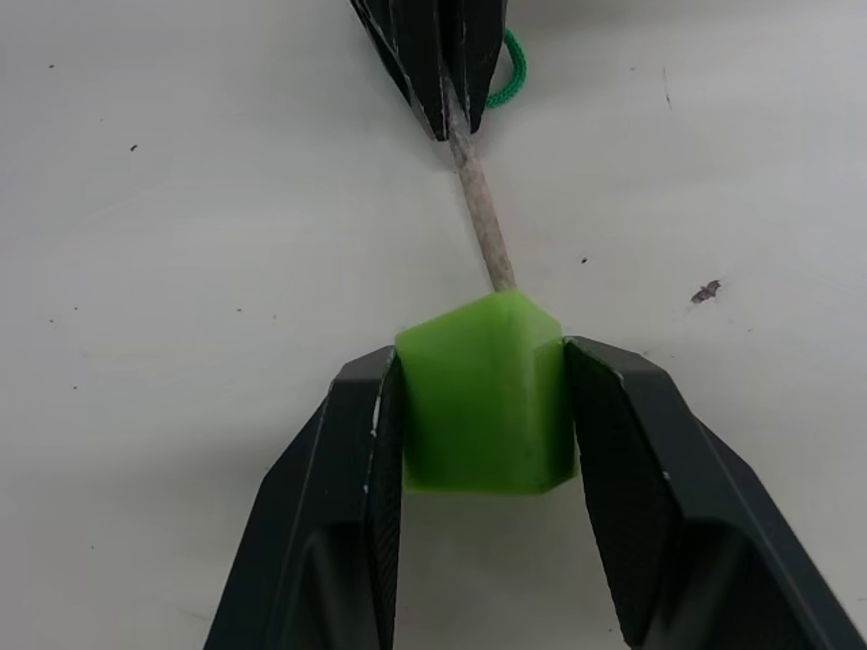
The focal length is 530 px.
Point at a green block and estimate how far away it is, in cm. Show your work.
Location: (482, 394)
Endpoints: (479, 299), (493, 492)
Size in the image = √((493 − 479)² + (492 − 299)²) = 194 px
True size ≈ 3.0 cm
Depth = focal length × true size / size in the image = 530 × 3.0 / 194 = 8.2 cm
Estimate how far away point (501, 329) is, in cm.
8.2
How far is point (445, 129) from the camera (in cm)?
11.1
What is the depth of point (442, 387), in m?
0.087
